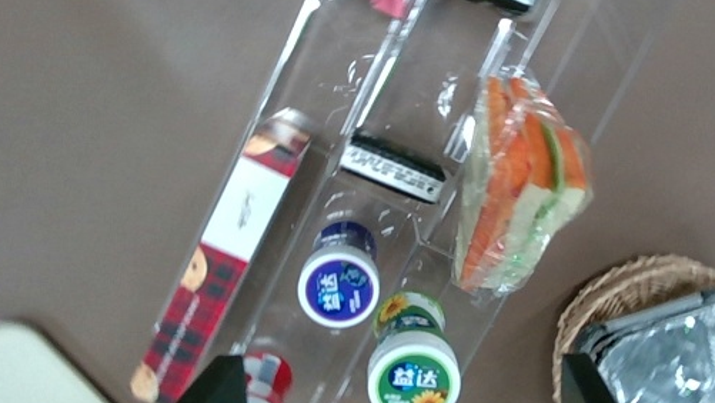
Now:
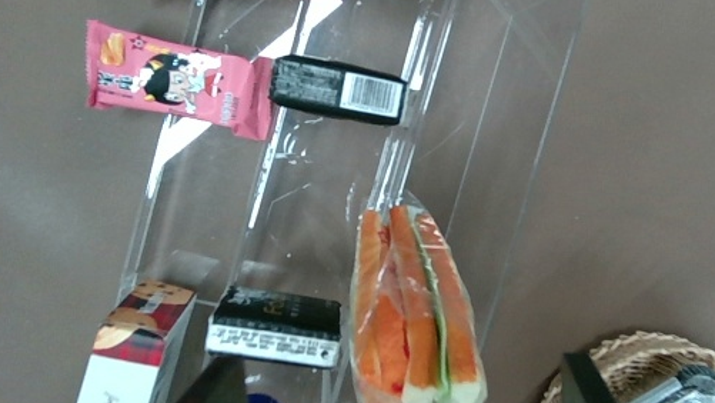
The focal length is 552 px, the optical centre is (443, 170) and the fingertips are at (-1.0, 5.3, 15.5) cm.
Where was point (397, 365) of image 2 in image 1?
[521, 172]
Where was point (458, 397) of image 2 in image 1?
[566, 201]
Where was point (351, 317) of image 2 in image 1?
[474, 146]
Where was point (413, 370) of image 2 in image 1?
[534, 176]
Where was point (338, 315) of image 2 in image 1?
[441, 166]
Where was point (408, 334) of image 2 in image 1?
[529, 157]
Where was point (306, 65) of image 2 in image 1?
out of view
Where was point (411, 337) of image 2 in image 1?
[532, 159]
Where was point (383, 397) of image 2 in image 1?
[501, 198]
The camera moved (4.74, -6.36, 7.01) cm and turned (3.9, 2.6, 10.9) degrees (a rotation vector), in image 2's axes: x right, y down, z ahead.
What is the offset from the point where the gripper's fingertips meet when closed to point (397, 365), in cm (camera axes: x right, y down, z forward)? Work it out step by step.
Match in image 1: (521, 172)
Lens distortion: small
Without the rotation = (521, 172) rotated by (-3.9, -2.6, -10.9) degrees = (498, 197)
Shift in y = 197 − 365 = -168 px
Pixels from centre = 197 − 170 = 27 px
Depth = (focal length × move down − pixels from centre × move ahead) / shift = (552 × (-6.36) − 27 × 7.01) / (-168) = (-3510.72 − 189.27) / (-168) = -3699.99 / (-168) = 22.0 cm
Right of the camera = (x − centre x) × depth / focal length = (397 − 443) × 22.0 / 552 = -1.8 cm
Down from the camera = (y − centre y) × depth / focal length = (365 − 170) × 22.0 / 552 = 7.8 cm
From the fingertips = (right, down, depth) − fingertips = (-1.8, 7.8, 22.0) − (-1.0, 5.3, 15.5) = (-0.8, 2.5, 6.5) cm
If I closed now, would that point be between the fingertips? no
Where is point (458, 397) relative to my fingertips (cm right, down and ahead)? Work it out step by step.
Match in image 1: (566, 201)
Lens distortion: small
Without the rotation = (566, 201) rotated by (-3.9, -2.6, -10.9) degrees = (548, 217)
Shift in y = 217 − 397 = -180 px
Pixels from centre = 217 − 170 = 47 px
Depth = (focal length × move down − pixels from centre × move ahead) / shift = (552 × (-6.36) − 47 × 7.01) / (-180) = (-3510.72 − 329.47) / (-180) = -3840.19 / (-180) = 21.3 cm
Right of the camera = (x − centre x) × depth / focal length = (458 − 443) × 21.3 / 552 = 0.6 cm
Down from the camera = (y − centre y) × depth / focal length = (397 − 170) × 21.3 / 552 = 8.8 cm
From the fingertips = (right, down, depth) − fingertips = (0.6, 8.8, 21.3) − (-1.0, 5.3, 15.5) = (1.6, 3.5, 5.8) cm
If I closed now, would that point be between the fingertips? no
